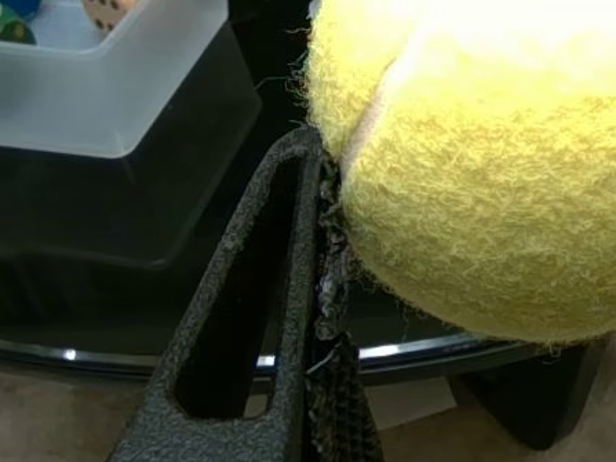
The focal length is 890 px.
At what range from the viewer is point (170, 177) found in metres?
0.500

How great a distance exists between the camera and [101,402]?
0.916 metres

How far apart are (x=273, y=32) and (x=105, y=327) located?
0.808ft

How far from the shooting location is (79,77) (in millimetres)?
469

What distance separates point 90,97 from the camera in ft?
1.570

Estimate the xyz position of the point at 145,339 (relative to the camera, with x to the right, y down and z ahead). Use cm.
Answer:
(-7.0, 4.6, 41.9)

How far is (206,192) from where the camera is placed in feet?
1.599

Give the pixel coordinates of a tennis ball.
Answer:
(543, 91)

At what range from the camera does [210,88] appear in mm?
554

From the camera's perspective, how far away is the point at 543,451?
792mm

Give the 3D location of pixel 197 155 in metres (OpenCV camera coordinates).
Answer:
(-0.059, -0.044, 0.511)

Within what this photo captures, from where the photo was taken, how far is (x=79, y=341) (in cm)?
42.5

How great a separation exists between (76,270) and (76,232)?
0.028 m
